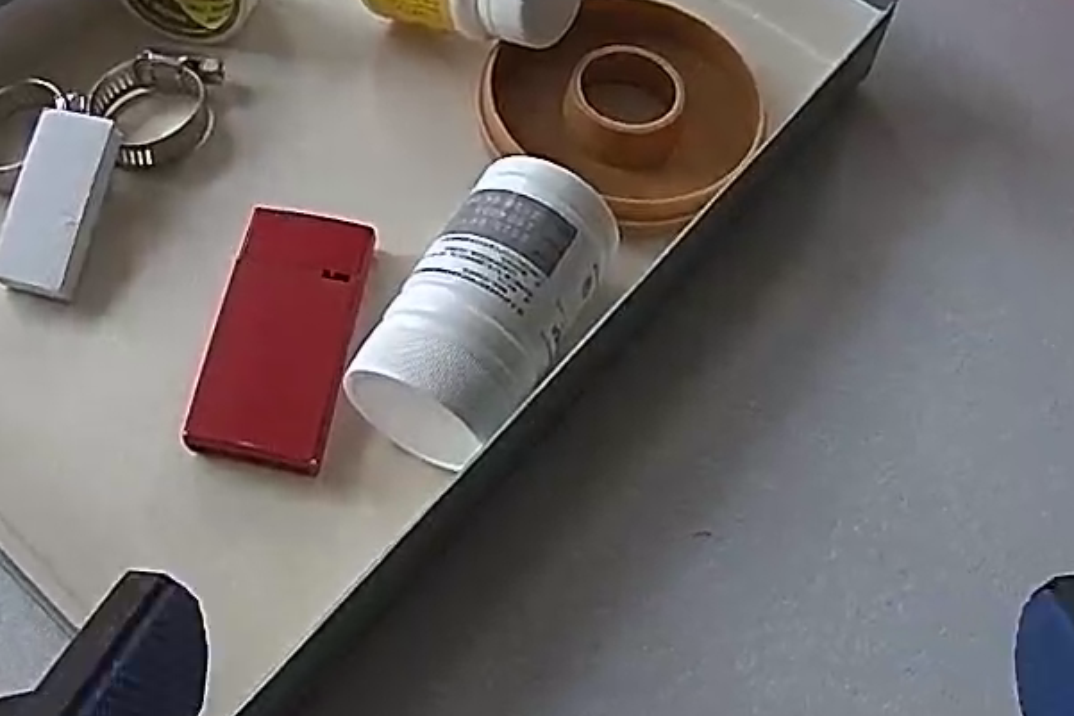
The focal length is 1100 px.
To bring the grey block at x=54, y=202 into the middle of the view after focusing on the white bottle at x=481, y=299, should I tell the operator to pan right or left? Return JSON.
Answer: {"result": "left"}
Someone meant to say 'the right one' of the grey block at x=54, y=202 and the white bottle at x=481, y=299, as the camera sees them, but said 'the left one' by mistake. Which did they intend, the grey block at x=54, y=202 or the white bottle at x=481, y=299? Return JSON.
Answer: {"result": "the white bottle"}
